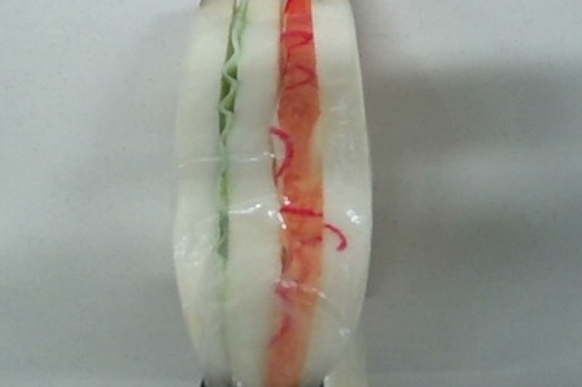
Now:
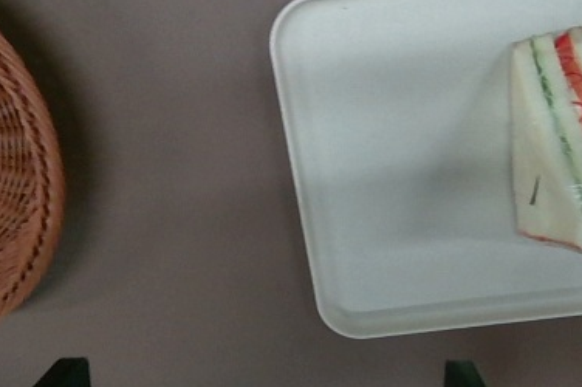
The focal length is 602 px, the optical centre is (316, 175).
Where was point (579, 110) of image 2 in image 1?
[279, 152]
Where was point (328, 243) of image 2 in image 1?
out of view
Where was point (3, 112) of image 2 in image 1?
out of view
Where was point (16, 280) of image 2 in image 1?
out of view
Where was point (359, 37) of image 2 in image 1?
out of view
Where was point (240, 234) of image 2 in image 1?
out of view
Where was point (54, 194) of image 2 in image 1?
out of view
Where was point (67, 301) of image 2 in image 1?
out of view
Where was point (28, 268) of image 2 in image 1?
out of view
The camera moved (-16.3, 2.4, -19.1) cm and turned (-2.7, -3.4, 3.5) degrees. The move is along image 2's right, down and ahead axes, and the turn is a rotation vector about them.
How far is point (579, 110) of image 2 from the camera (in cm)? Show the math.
In image 1: (279, 152)
Lens distortion: small
With the camera's turn undone = (279, 152) rotated by (2.7, 3.4, -3.5) degrees = (312, 125)
Parallax in x = 312 - 579 = -267 px
Pixels from centre = 312 - 316 = -4 px
Depth = (focal length × move right - pixels from centre × move ahead) / parallax = (602 × (-16.3) - (-4) × (-19.1)) / (-267) = (-9812.6 - 76.4) / (-267) = -9889 / (-267) = 37.0 cm
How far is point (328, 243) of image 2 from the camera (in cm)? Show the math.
In image 1: out of view, so can't triangulate
Estimated depth ≈ 45.8 cm
